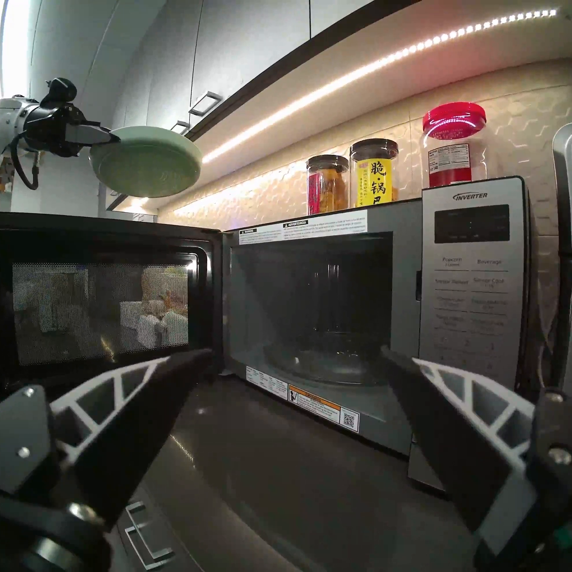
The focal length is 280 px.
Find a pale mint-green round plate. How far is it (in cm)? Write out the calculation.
Location: (153, 161)
Edges: (90, 157), (201, 165)
Span in the image = √((201 - 90)² + (165 - 157)²) = 111 px
True span ≈ 16.8 cm
Distance = focal length × true span / span in the image = 280 × 16.8 / 111 = 42.4 cm
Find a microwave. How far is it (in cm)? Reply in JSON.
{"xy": [297, 302], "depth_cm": 71.3}
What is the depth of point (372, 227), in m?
0.332
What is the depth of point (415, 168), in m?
0.644
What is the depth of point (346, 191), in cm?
62.2
